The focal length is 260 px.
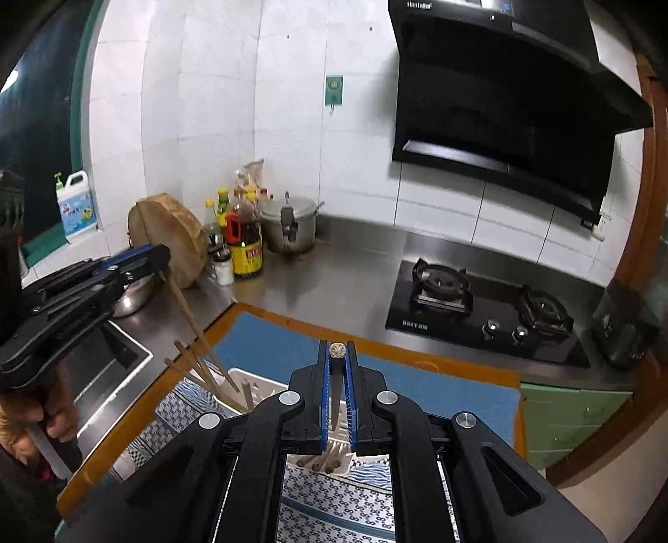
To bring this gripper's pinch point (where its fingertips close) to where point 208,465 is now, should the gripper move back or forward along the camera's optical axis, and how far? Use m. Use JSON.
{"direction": "back", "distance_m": 0.077}

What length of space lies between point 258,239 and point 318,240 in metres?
0.354

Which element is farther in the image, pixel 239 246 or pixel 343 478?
pixel 239 246

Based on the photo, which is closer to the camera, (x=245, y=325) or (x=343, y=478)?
(x=343, y=478)

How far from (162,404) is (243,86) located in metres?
1.136

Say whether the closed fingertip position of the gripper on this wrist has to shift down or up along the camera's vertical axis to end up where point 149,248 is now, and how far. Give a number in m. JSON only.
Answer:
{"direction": "up", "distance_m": 0.062}

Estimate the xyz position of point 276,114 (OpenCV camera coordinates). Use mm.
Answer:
(-240, -727, 907)

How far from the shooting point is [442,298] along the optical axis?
2.473ft

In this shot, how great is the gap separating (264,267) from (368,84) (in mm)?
798

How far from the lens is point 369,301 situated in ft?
2.517

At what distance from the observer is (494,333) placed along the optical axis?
24.96 inches

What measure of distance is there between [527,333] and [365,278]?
22.54 inches

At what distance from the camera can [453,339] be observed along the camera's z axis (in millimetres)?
633

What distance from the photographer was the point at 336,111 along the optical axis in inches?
32.84

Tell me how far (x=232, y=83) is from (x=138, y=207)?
602 mm

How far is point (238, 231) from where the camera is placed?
0.766m

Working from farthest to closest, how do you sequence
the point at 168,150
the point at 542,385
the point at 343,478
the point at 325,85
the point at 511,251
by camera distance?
the point at 511,251, the point at 325,85, the point at 168,150, the point at 542,385, the point at 343,478

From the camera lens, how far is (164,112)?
1.924ft

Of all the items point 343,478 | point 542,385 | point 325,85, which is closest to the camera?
point 343,478

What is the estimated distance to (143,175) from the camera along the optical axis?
74.9 centimetres

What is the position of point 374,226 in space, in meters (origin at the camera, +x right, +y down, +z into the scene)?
(0.169, -0.235, 1.012)

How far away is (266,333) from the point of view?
577 millimetres

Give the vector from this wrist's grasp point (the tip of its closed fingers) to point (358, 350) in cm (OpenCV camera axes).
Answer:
(5.7, 11.3, 44.4)

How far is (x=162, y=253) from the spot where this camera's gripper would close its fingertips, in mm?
138

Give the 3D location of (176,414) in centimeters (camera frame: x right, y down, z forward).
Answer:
(-29.7, 24.9, 37.9)

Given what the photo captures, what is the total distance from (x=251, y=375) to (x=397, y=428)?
30.7cm

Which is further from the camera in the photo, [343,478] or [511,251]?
[511,251]
